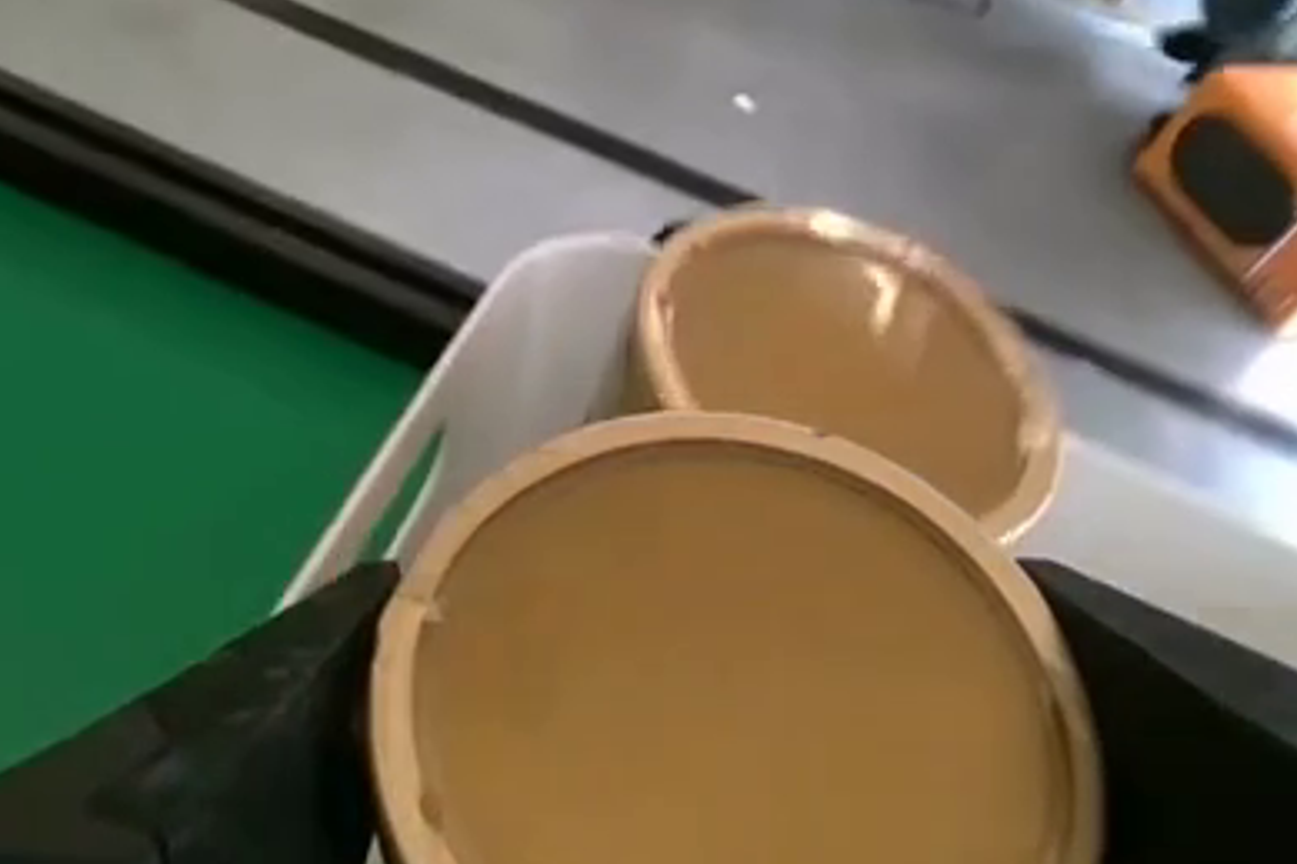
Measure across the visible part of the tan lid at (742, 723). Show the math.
Real span ≈ 5.8 cm
Endpoints: (371, 723), (1085, 723)
Apparent span = 1085 − 371 = 714 px
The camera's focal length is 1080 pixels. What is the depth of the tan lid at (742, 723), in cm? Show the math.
Depth = focal length × real span / apparent span = 1080 × 5.8 / 714 = 8.8 cm
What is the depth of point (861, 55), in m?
2.238
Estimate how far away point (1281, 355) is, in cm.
197.7
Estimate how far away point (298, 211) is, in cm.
28.5
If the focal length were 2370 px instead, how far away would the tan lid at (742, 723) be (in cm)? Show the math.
Depth = focal length × real span / apparent span = 2370 × 5.8 / 714 = 19.3 cm
